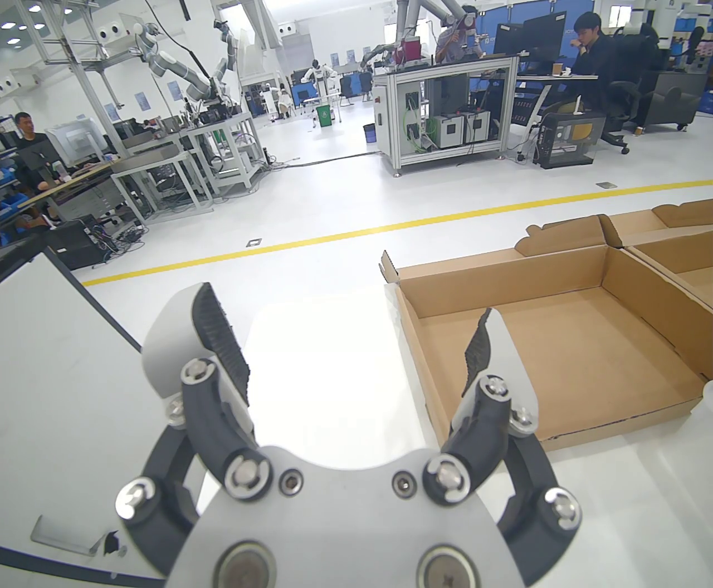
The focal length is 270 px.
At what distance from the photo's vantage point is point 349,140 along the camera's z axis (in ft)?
15.029

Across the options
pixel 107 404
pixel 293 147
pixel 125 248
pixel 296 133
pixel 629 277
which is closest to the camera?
pixel 629 277

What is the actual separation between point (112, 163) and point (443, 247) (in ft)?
12.064

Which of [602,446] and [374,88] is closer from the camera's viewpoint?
[602,446]

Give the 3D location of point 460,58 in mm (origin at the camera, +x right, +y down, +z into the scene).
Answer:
(1149, -2437, 2556)

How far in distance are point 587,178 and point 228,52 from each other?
4.329 meters

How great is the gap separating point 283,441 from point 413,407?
154 mm

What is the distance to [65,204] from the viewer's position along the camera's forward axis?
2518 mm

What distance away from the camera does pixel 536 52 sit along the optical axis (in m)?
2.337

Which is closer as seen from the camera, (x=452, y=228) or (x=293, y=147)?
(x=452, y=228)

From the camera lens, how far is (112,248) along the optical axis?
255.6 centimetres

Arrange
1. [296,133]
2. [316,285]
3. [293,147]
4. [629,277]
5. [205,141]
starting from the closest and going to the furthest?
[629,277]
[316,285]
[205,141]
[293,147]
[296,133]

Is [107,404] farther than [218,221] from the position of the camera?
No

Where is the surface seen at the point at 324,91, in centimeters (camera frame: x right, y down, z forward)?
(-57.3, -514.3, 644.0)

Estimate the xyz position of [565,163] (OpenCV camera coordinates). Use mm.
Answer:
(2093, -1281, 2421)

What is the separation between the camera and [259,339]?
0.433 m

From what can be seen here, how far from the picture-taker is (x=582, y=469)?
227mm

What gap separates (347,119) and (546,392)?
708.9 cm

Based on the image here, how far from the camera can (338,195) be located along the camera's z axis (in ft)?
9.044

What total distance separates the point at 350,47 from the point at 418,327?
24.534 feet

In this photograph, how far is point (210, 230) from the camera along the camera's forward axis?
8.626 feet

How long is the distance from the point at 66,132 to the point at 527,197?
467.3 centimetres

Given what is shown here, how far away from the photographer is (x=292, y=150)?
15.434ft
